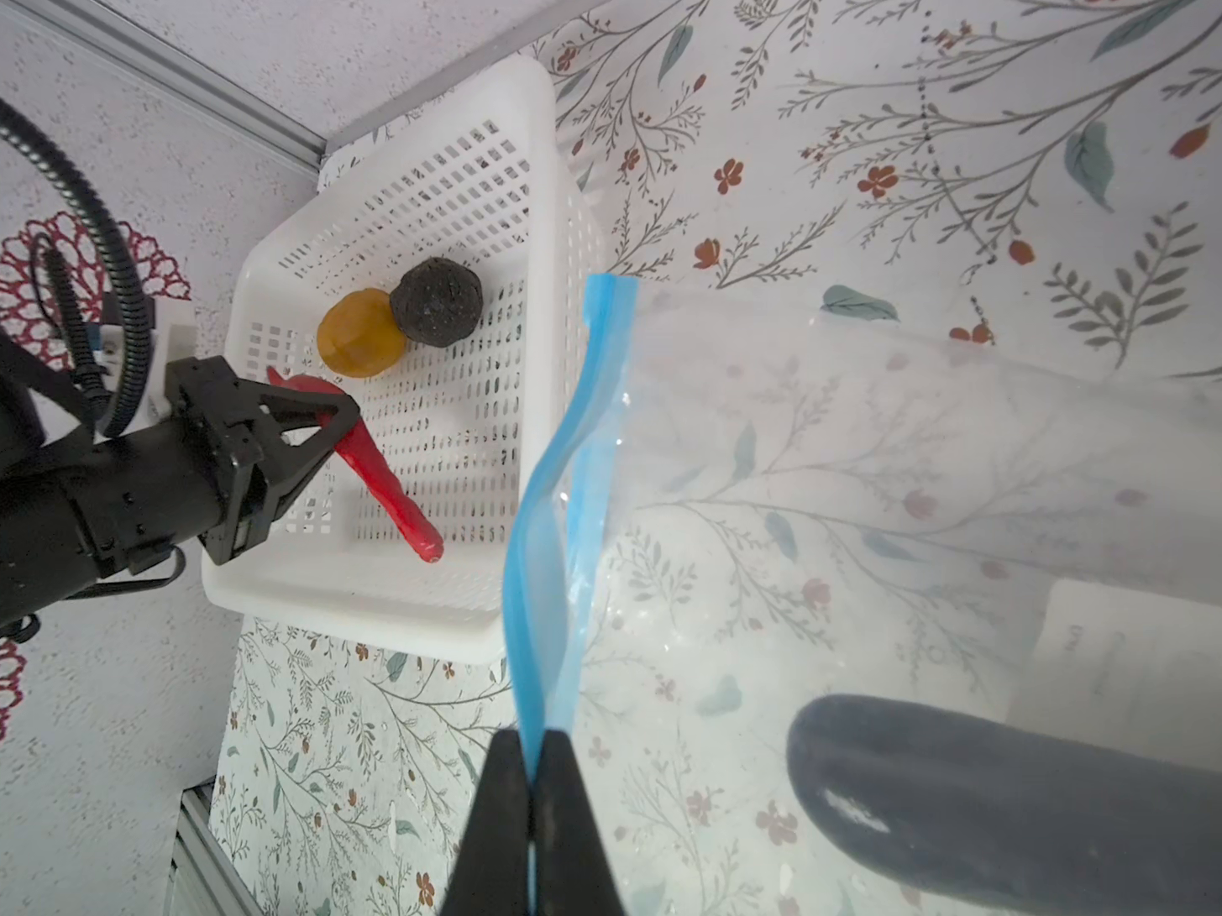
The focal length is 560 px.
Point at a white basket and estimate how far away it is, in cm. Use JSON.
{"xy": [463, 191], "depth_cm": 35.6}
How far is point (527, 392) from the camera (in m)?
0.231
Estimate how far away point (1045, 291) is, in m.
0.208
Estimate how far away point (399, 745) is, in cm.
41.2
